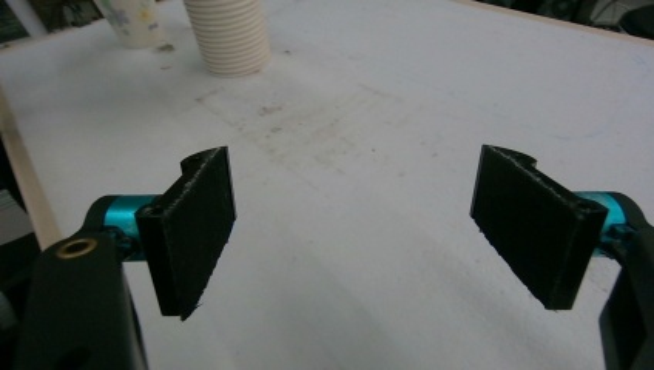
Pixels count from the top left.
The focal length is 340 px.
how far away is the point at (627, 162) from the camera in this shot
Around 22.3 centimetres.
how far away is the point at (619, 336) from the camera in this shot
Around 6.6 centimetres.
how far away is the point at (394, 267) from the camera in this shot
Around 18.3 centimetres.
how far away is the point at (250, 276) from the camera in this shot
Around 18.5 centimetres.
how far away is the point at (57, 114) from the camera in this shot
Around 31.7 centimetres.
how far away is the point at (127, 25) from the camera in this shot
Around 39.1 centimetres.
